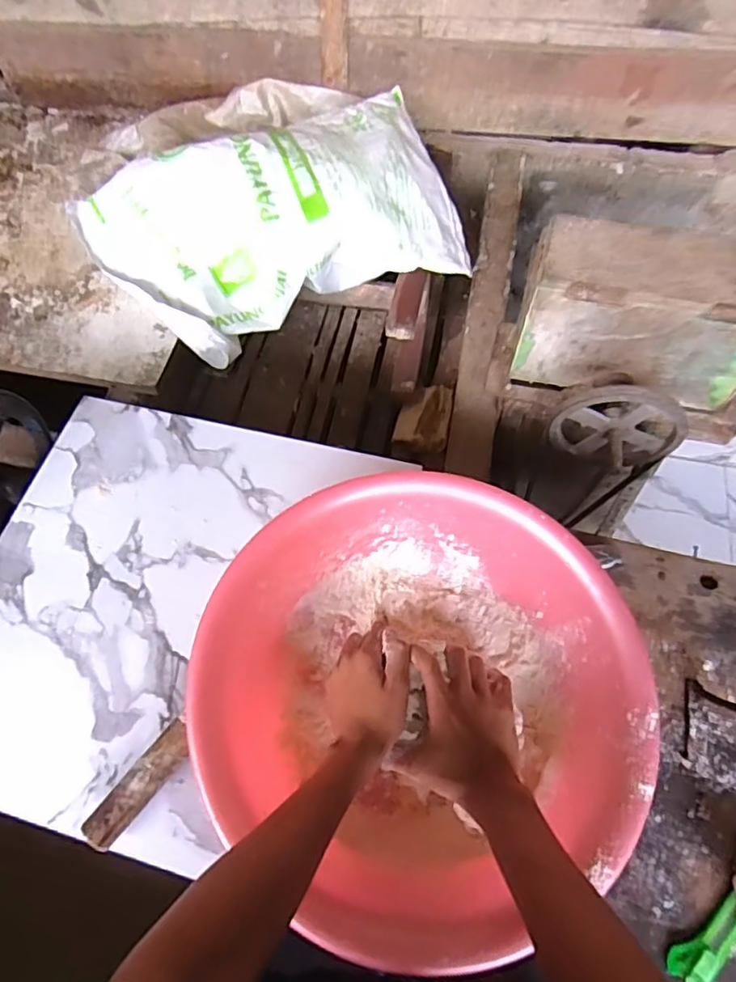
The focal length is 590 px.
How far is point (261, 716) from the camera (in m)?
0.51
